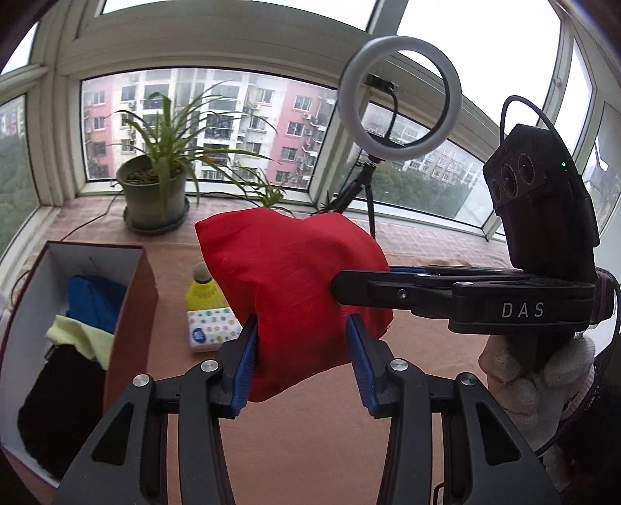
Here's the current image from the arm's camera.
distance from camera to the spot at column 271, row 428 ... 0.229 metres
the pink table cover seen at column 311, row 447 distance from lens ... 0.221 metres
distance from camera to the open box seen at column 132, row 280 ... 0.207 metres
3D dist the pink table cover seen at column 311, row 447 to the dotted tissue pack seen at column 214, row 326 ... 0.194 metres
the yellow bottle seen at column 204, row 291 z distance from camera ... 0.298 metres
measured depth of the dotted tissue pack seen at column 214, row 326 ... 0.277 metres
